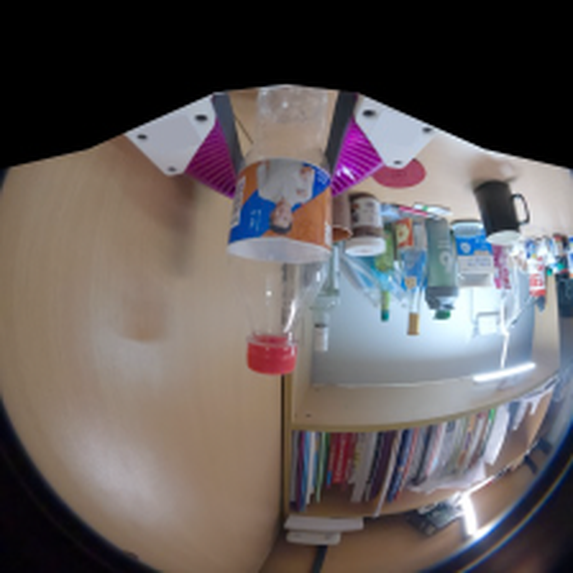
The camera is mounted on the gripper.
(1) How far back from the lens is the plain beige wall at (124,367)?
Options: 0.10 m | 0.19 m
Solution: 0.10 m
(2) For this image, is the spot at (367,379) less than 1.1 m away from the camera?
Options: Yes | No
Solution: Yes
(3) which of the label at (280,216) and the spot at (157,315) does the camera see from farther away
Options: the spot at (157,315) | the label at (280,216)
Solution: the spot at (157,315)
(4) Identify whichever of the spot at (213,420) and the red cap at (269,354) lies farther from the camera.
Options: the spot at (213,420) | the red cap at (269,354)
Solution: the spot at (213,420)
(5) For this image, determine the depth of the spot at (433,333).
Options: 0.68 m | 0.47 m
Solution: 0.68 m
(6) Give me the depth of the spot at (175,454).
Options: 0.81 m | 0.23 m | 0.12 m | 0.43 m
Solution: 0.12 m
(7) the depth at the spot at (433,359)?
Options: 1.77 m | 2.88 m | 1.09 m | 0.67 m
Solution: 0.67 m
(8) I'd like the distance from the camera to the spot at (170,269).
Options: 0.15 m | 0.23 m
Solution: 0.15 m
